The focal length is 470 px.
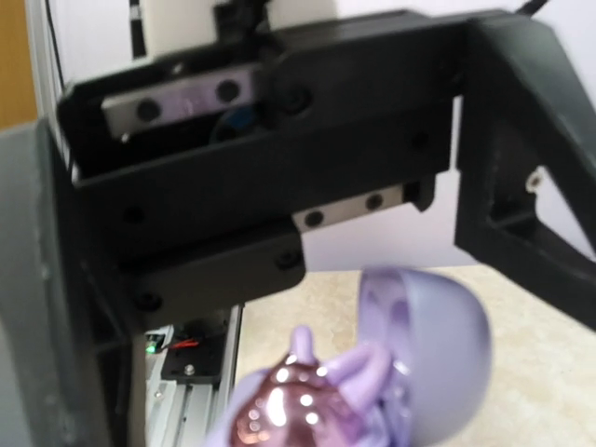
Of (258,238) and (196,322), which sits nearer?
(258,238)

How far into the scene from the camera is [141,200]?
111 millimetres

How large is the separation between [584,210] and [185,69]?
93mm

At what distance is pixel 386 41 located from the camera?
0.10 metres

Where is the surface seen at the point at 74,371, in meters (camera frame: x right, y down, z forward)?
(-0.031, 0.021, 0.062)

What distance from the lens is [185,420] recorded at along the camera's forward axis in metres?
0.46

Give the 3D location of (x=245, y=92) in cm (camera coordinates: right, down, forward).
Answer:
(-1.1, -3.1, 11.1)

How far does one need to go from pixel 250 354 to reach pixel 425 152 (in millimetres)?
482

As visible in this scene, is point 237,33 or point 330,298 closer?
point 237,33

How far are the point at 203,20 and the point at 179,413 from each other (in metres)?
0.45

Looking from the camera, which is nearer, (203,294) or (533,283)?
(533,283)

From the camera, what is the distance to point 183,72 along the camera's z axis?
0.362 ft

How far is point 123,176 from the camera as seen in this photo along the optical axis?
0.350 ft

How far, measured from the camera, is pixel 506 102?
0.10m

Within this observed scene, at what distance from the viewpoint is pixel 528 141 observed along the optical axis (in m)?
0.09

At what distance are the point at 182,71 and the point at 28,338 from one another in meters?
0.07

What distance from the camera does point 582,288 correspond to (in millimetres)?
87
